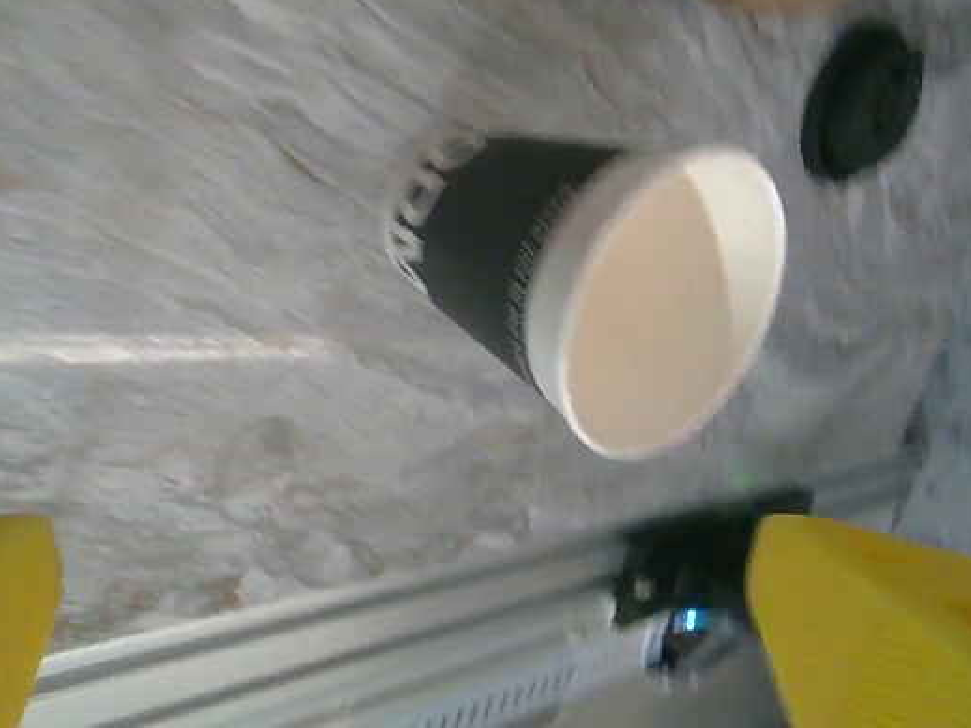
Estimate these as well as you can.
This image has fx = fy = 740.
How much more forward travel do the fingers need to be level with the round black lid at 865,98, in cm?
Around 32 centimetres.

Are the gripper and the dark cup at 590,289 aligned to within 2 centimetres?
No.

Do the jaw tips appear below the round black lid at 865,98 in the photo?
Yes.

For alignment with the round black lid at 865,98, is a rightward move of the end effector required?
Yes.

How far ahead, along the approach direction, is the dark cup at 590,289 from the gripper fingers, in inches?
Around 4 inches.

